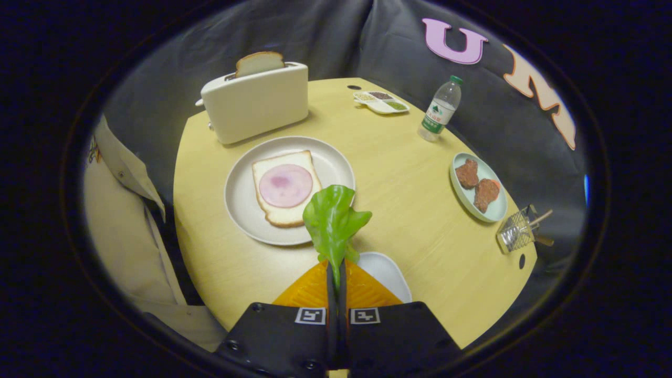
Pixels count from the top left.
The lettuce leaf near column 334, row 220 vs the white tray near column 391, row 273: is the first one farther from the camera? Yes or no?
no
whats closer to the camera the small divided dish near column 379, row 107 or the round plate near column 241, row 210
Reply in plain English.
Going with the round plate.
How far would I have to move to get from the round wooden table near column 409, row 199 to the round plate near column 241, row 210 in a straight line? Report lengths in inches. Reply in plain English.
It comes to 11.1 inches.
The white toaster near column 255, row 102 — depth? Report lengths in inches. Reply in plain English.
About 9.6 inches.
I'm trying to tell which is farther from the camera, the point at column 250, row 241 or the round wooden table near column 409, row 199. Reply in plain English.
It's the round wooden table near column 409, row 199.
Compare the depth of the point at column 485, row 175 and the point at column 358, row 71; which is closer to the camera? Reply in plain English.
That's the point at column 485, row 175.
